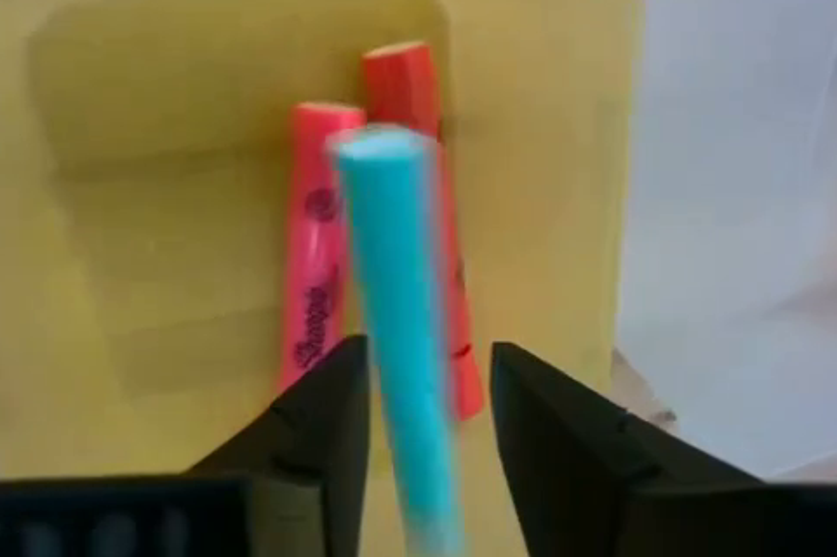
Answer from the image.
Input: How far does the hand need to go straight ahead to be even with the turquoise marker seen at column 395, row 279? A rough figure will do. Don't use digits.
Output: one inch
